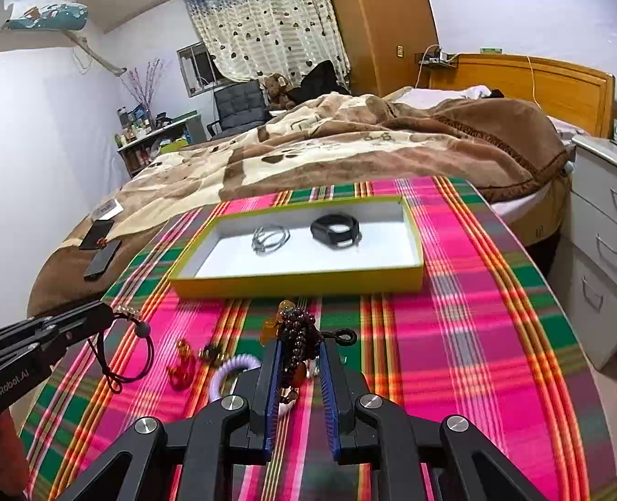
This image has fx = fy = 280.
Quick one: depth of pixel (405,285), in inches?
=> About 10.1 inches.
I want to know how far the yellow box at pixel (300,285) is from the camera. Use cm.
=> 27.5 centimeters, roughly.
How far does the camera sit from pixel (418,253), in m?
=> 0.267 meters from the camera.
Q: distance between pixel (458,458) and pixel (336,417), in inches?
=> ~1.4 inches
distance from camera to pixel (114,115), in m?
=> Somewhere near 1.995 meters.
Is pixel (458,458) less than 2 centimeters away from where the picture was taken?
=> no
